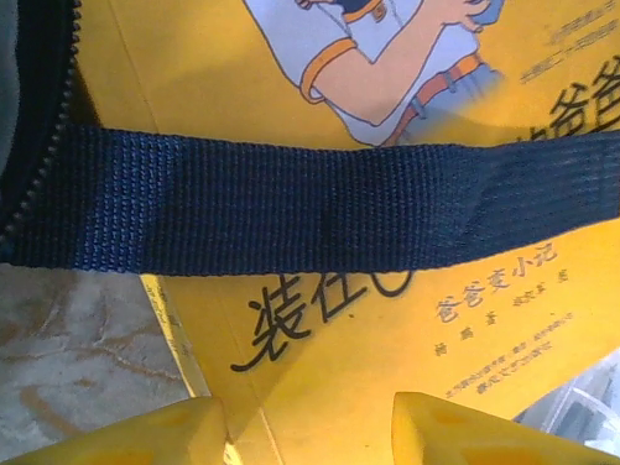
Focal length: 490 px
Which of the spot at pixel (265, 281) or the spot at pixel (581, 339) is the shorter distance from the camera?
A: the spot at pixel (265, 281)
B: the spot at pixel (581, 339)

A

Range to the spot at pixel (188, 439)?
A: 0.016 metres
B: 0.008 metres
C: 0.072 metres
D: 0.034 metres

C

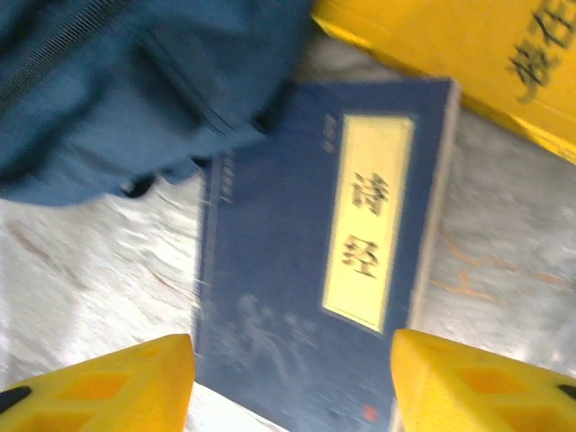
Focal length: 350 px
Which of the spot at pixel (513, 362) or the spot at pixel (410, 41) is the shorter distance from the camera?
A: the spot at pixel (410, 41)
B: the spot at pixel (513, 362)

B

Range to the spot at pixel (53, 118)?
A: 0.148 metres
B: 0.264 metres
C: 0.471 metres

A

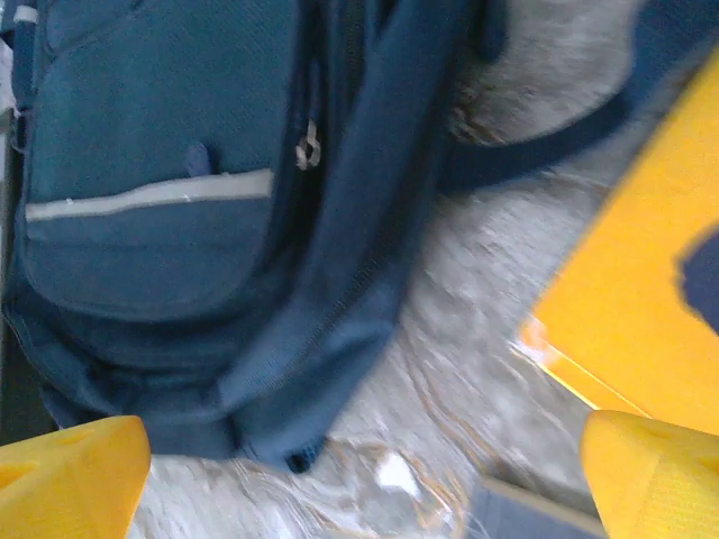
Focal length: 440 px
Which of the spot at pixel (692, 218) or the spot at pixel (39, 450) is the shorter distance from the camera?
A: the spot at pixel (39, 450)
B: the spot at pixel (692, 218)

A

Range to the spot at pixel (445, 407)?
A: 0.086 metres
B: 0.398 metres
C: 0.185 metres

C

